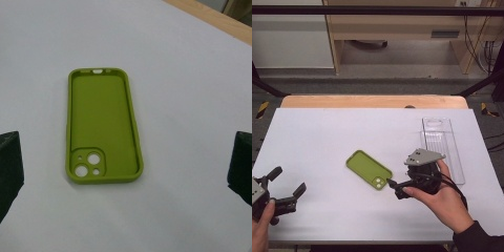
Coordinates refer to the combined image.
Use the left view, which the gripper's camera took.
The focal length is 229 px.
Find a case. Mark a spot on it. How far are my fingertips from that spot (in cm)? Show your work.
Where the fingertips would meet: pixel (122, 139), depth ≈ 11.2 cm
Case: pixel (103, 126), depth ≈ 25.8 cm
Forward = object depth − fingertip depth = 25.8 − 11.2 = 14.6 cm
Right of the fingertips ≈ -1.0 cm
Down from the fingertips ≈ -0.5 cm
Straight-line distance = √(forward² + right² + down²) = √(14.6² + (-1.0)² + (-0.5)²) = 14.6 cm
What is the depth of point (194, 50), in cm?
35.2
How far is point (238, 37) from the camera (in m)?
0.415
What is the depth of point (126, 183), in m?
0.222
